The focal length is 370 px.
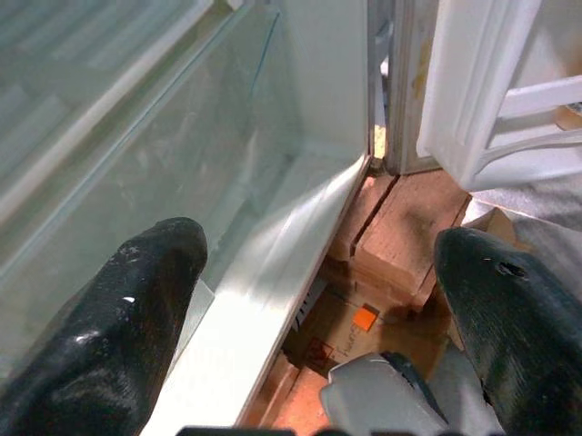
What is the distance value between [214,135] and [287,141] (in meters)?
0.147

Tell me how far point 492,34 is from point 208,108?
0.720 feet

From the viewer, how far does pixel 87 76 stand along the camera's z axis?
0.694 feet

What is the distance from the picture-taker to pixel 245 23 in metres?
0.296

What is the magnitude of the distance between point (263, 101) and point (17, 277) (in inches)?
10.32

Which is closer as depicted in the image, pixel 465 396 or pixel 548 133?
pixel 548 133

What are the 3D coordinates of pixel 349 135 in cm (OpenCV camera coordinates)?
(6.8, -10.2, 45.0)

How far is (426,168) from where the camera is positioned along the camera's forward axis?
1.532 feet

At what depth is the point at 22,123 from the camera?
198mm

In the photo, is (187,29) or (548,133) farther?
(548,133)

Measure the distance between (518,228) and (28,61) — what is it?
2.480 feet

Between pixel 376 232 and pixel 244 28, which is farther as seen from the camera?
pixel 376 232

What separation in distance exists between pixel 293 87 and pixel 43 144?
0.926ft

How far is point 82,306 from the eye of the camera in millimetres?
60

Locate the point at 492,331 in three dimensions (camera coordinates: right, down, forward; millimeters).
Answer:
(40, 23, 74)

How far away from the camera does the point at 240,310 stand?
38.2 cm

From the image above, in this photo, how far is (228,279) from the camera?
15.77 inches

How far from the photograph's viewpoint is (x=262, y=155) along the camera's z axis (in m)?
0.414

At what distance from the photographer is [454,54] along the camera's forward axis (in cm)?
30.5

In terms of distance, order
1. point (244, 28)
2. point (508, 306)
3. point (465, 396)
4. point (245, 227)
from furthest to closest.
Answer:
point (465, 396), point (245, 227), point (244, 28), point (508, 306)

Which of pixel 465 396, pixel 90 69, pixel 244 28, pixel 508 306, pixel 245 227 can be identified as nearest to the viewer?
pixel 508 306

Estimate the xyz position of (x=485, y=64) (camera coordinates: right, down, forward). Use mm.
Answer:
(145, -117, 274)

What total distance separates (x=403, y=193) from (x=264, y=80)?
241 mm
